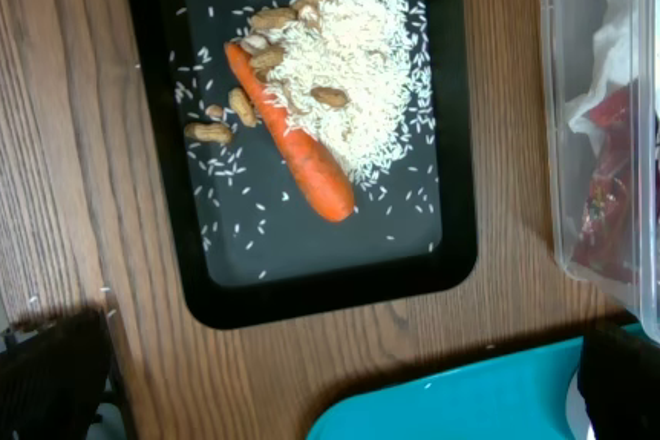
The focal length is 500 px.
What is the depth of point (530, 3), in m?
0.34
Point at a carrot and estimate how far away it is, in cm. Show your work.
Pixel: (322, 181)
Opposite edges: (234, 42), (346, 218)
Size in the image = √((346 − 234)² + (218 − 42)²) = 209 px
Physical size ≈ 12.8 cm
Depth = focal length × physical size / size in the image = 500 × 12.8 / 209 = 30.6 cm
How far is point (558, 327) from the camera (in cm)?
38.9
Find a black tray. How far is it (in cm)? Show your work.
Pixel: (319, 265)
Opposite edges: (150, 109), (466, 88)
Size in the image = √((466 − 150)² + (109 − 88)²) = 317 px
Physical size ≈ 20.5 cm
Depth = focal length × physical size / size in the image = 500 × 20.5 / 317 = 32.3 cm
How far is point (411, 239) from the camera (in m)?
0.35
